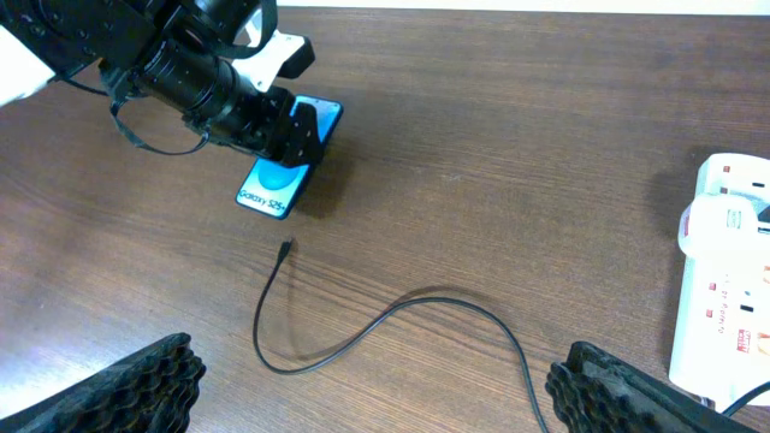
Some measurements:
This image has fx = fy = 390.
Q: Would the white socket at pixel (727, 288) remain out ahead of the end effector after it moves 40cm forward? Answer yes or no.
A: No.
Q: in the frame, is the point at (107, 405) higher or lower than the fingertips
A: Lower.
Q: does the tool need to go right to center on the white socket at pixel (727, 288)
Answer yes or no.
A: Yes.
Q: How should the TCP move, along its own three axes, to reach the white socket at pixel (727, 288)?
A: 27.0cm right, 10.7cm down and 18.3cm forward.
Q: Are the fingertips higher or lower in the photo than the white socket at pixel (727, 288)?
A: Lower.
